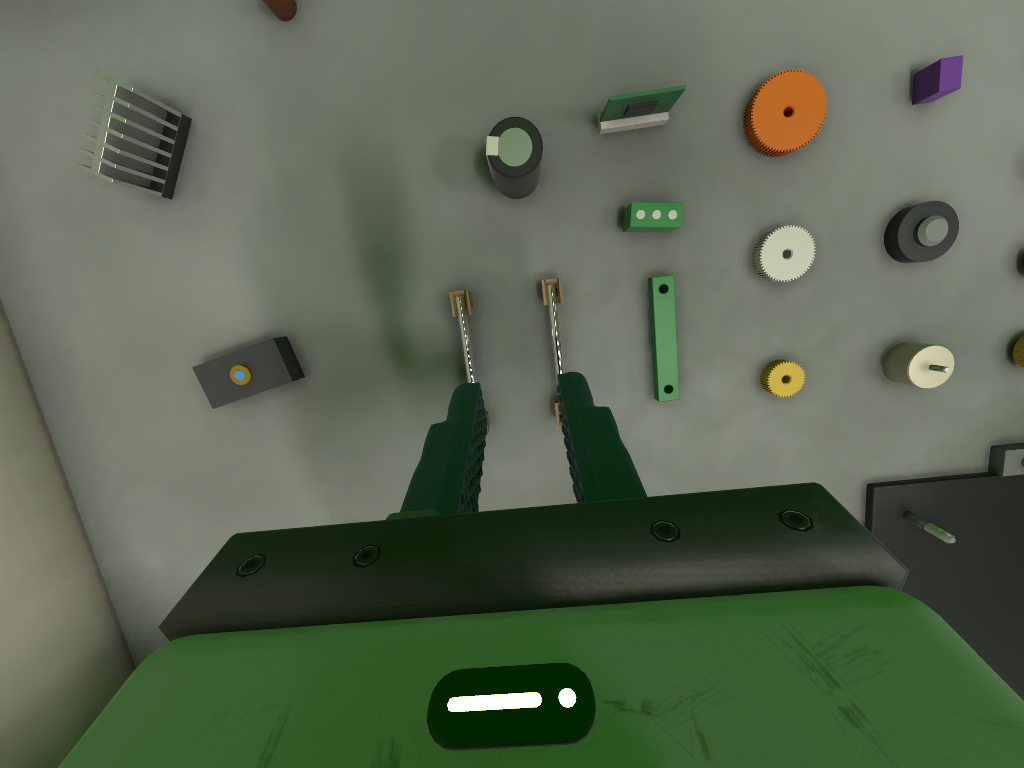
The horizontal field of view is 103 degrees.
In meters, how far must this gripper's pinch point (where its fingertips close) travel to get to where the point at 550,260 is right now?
0.10

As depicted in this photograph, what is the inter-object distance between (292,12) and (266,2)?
1.3cm

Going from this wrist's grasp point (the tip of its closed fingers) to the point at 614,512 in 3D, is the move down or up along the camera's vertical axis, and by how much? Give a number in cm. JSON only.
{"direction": "down", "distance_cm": 1.6}

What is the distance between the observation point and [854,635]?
0.05 meters

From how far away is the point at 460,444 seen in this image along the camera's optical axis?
12.2 cm

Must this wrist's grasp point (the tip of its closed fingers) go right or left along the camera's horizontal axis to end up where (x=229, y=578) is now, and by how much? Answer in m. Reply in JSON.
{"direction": "left", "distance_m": 0.052}

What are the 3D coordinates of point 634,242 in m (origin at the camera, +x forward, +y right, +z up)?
(0.225, 0.067, 0.078)

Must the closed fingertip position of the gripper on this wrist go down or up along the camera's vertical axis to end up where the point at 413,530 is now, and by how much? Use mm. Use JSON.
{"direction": "down", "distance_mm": 20}

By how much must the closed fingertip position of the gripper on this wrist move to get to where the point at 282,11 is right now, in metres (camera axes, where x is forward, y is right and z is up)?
(0.038, -0.117, 0.190)

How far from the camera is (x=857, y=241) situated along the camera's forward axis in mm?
221

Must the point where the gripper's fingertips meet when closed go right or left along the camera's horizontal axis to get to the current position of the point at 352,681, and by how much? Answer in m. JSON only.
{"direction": "left", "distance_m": 0.024}

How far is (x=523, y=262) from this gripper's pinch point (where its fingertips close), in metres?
0.10

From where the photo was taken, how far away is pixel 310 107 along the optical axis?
21.6 centimetres

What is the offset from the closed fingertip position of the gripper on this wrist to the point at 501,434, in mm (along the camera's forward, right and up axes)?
(86, -10, -25)

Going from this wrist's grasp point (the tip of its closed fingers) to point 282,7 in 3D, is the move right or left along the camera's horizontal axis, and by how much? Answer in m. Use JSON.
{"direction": "left", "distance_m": 0.116}

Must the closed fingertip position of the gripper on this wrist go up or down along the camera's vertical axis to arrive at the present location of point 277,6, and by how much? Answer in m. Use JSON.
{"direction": "up", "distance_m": 0.189}

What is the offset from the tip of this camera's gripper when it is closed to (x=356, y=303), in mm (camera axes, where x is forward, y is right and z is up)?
(73, -93, 53)

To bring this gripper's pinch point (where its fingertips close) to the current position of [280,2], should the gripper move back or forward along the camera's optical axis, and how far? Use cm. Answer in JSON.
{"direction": "forward", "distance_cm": 3.3}
